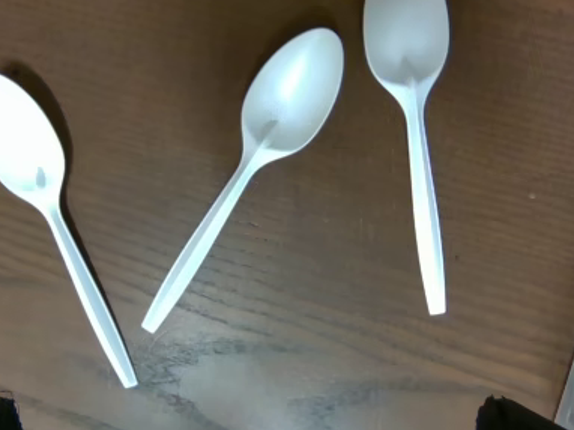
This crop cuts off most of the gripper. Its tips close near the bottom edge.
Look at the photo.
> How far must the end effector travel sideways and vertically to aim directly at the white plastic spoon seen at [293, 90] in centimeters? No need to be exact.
2 right and 4 up
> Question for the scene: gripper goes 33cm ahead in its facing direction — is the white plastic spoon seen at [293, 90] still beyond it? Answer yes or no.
No
